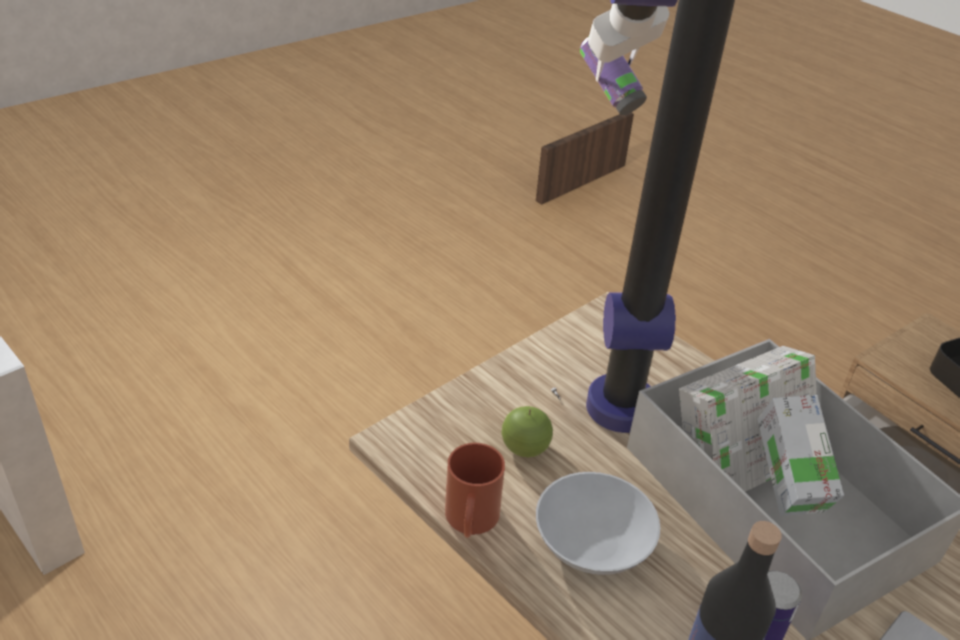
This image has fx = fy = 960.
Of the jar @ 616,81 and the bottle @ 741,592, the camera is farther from the jar.
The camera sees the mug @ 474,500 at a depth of 1.26m.
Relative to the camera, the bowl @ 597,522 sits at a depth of 1.35m.
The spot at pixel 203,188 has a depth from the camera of 3.58m.
